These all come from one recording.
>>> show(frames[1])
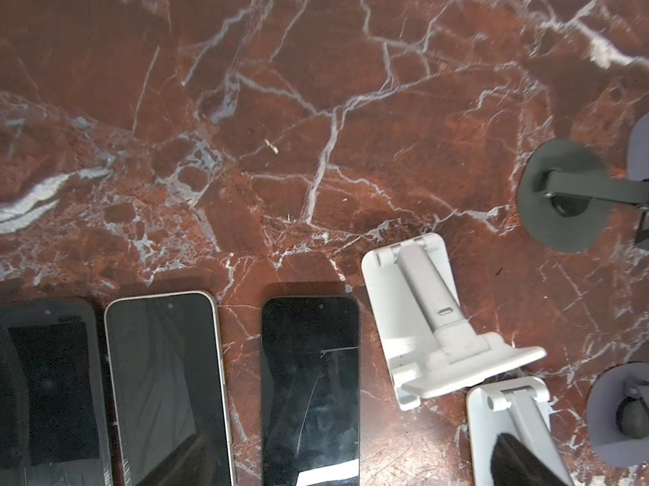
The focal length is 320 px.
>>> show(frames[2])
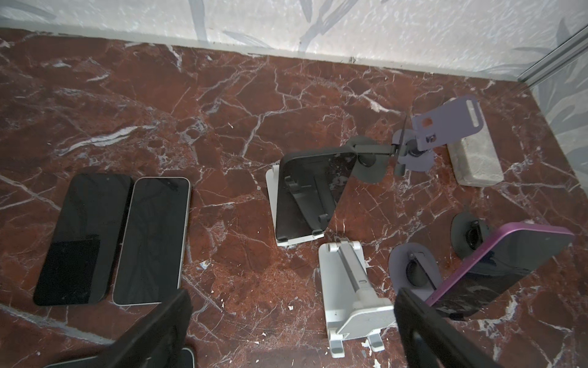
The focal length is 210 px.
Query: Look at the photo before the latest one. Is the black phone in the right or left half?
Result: left
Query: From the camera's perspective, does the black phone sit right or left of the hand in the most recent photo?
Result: left
